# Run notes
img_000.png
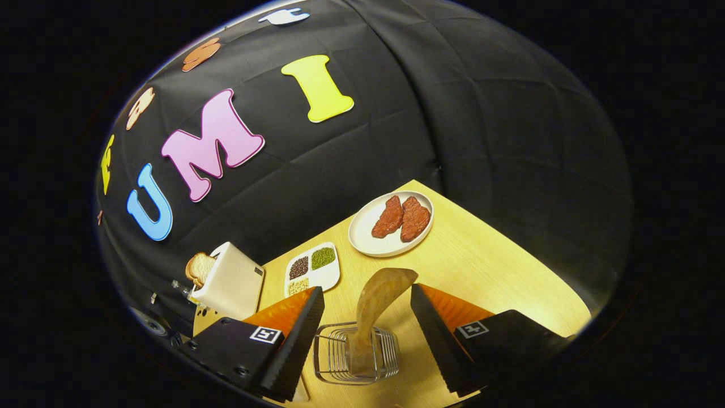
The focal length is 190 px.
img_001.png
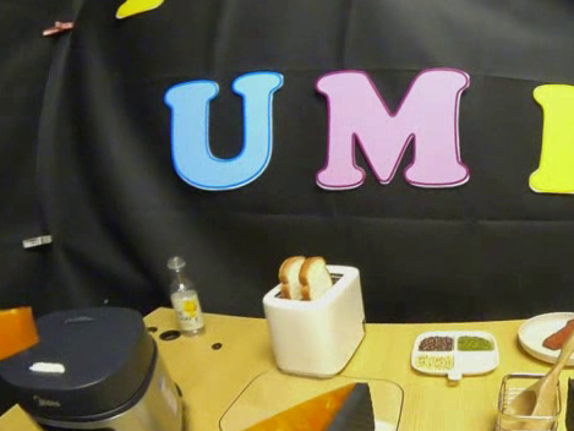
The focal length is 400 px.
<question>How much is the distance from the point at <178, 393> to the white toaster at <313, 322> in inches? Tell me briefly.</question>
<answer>Around 11 inches.</answer>
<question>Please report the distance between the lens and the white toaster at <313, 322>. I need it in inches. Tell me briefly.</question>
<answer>About 25 inches from the camera.</answer>
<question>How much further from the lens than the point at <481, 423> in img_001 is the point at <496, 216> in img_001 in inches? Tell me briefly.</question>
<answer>That's about 16 inches.</answer>
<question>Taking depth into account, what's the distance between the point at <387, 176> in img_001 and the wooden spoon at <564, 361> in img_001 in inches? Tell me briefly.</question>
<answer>The distance is about 24 inches.</answer>
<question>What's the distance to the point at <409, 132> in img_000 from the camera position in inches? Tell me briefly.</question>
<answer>Maybe 26 inches.</answer>
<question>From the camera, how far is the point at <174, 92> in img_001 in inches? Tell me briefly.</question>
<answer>About 38 inches.</answer>
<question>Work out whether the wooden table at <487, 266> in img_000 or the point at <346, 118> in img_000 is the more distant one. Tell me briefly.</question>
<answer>The point at <346, 118> in img_000.</answer>
